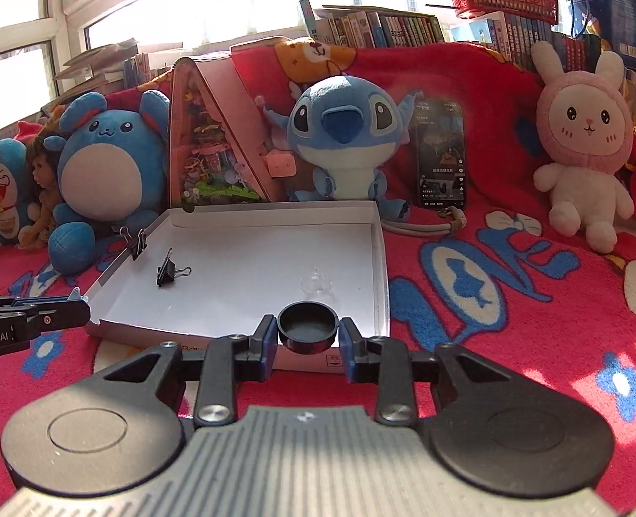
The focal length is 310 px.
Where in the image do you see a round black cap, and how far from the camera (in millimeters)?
(307, 326), 152 millimeters

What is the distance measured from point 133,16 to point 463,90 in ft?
2.708

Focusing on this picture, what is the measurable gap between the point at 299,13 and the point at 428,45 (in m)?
0.211

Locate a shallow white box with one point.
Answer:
[378, 257]

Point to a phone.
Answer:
[441,152]

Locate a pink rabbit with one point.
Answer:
[584, 148]

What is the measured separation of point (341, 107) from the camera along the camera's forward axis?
0.319 m

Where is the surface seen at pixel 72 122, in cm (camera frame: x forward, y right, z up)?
(33.5, -37.4, 20.4)

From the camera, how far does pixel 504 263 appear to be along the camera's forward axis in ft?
1.012

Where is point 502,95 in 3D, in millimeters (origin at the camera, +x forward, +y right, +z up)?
(363, 279, 240)

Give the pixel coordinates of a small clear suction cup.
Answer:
(316,283)

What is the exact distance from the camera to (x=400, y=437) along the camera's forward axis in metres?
0.051

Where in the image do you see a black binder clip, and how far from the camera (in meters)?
(168, 270), 0.324 meters

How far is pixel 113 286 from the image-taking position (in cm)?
30.4

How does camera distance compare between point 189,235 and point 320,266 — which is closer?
point 320,266

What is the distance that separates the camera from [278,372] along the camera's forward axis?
232mm

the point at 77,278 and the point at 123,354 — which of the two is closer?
the point at 123,354

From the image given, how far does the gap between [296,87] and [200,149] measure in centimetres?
17.0

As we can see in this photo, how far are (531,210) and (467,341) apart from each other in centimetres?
27.5

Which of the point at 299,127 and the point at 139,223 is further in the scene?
the point at 139,223

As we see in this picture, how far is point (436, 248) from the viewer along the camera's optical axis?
0.344 meters

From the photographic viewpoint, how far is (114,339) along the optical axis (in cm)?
25.1

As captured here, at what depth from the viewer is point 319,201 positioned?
15.62 inches
